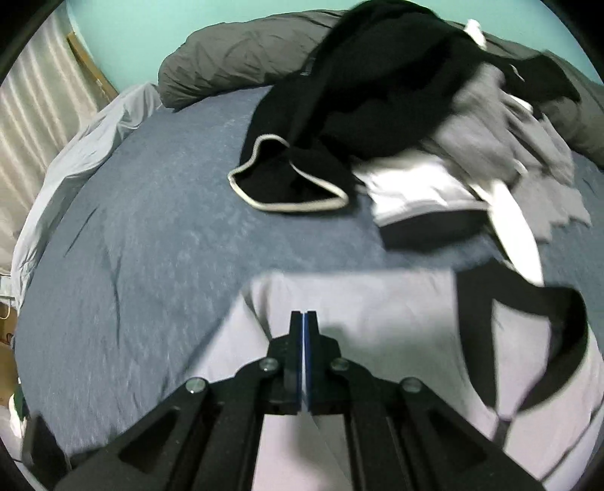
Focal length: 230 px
Prompt: is the surface at [236, 338] nearer to camera compared to the surface at [284, 351]
(Y/N)
Response: N

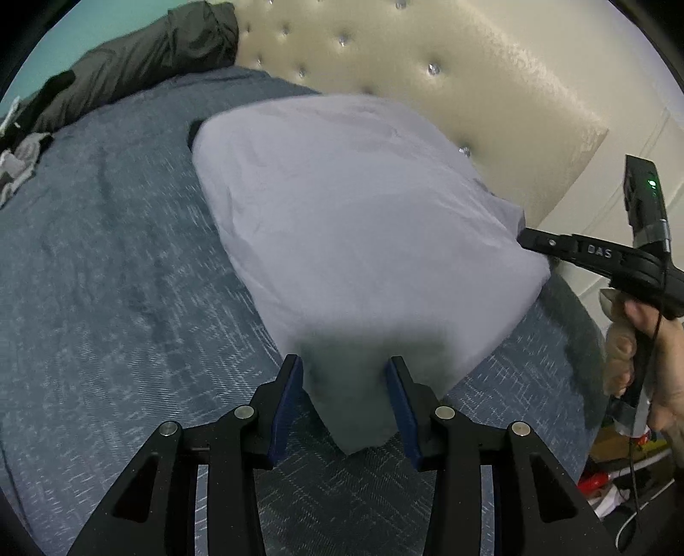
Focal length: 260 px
Prompt: is the surface at [419, 481] nearer to camera compared to the surface at [553, 390]
(Y/N)
Response: Y

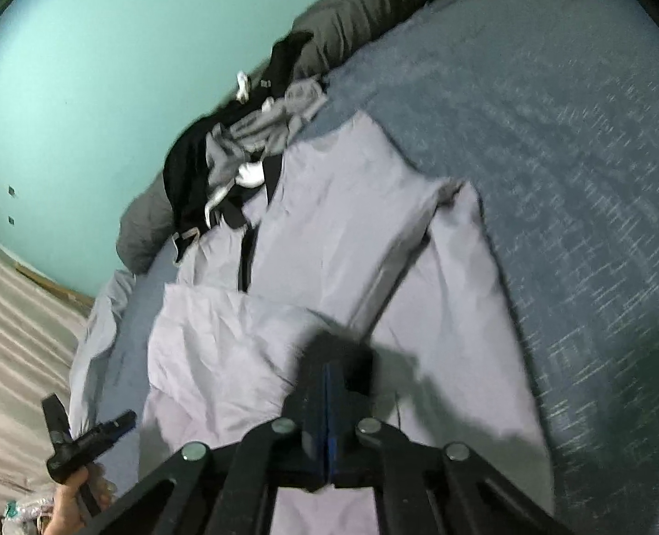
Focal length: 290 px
Prompt: is the surface at [531, 385] nearer to camera compared to the surface at [284, 129]
(Y/N)
Response: Y

